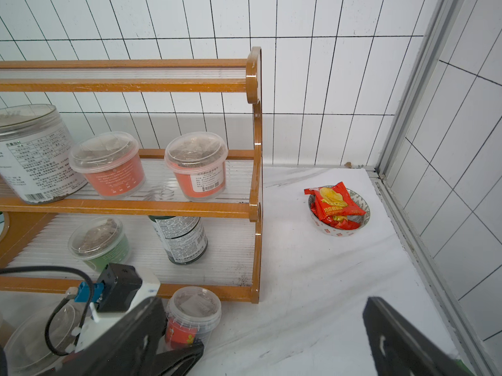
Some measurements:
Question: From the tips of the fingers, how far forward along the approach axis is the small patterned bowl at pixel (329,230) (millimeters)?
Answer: 258

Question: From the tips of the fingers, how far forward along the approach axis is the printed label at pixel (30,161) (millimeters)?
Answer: 174

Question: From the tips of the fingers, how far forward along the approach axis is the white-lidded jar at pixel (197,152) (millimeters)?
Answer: 193

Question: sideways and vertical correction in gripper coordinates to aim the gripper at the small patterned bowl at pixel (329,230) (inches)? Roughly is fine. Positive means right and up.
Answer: 5, -6

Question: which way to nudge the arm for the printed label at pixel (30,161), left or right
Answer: left

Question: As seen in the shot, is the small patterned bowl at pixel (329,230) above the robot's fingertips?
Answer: yes

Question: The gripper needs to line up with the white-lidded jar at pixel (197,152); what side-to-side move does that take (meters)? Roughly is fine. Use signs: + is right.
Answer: -0.09

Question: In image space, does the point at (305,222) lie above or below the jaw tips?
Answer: above

